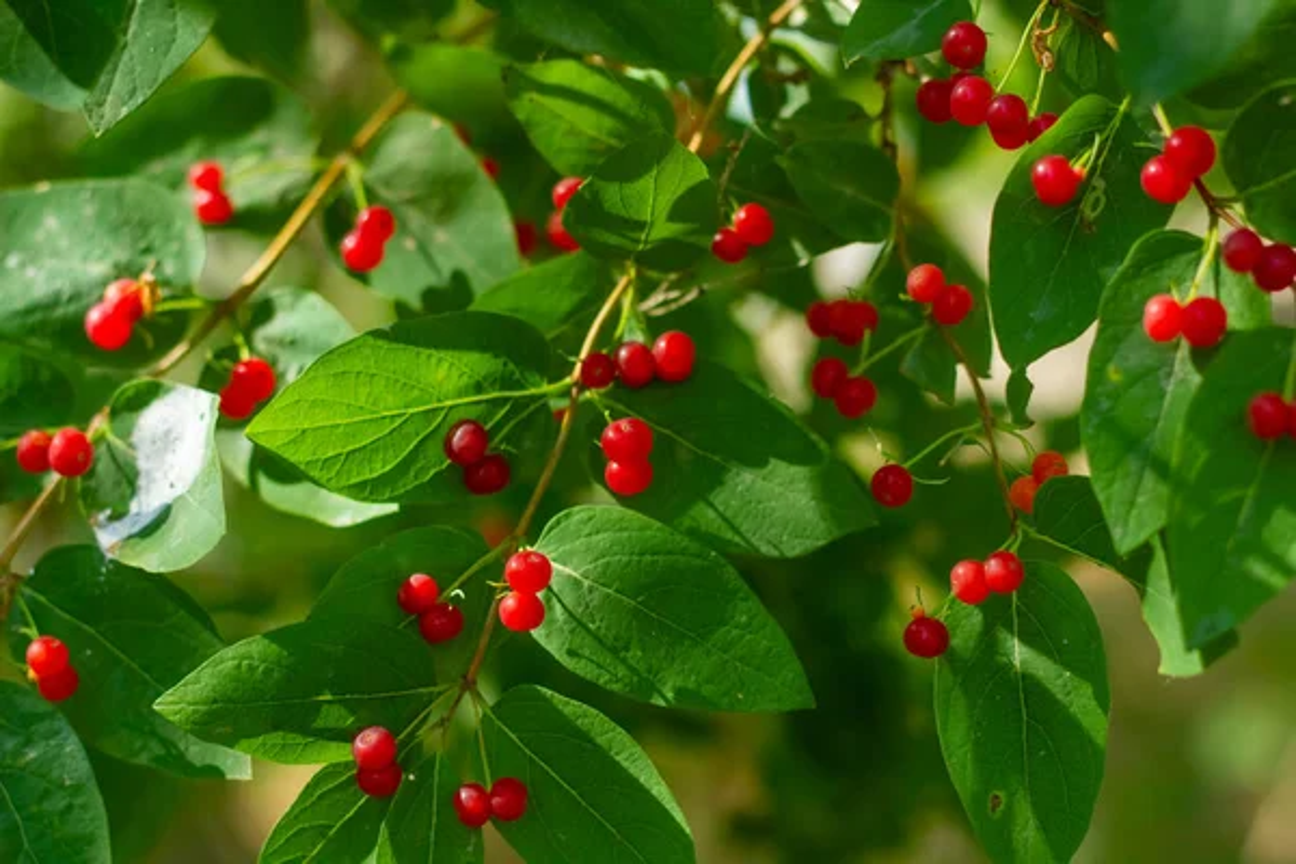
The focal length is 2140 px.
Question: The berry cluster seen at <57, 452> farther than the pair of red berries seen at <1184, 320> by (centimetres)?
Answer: 7.7

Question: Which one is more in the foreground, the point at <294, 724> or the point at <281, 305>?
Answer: point at <294, 724>

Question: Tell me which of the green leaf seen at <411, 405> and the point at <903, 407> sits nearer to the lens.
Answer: green leaf seen at <411, 405>

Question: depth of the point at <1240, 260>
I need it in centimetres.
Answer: 32.6

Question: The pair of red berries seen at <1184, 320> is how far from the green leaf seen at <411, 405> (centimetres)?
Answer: 12.7

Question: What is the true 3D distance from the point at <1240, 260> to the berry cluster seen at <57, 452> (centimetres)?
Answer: 21.3

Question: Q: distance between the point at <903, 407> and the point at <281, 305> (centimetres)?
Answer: 14.6

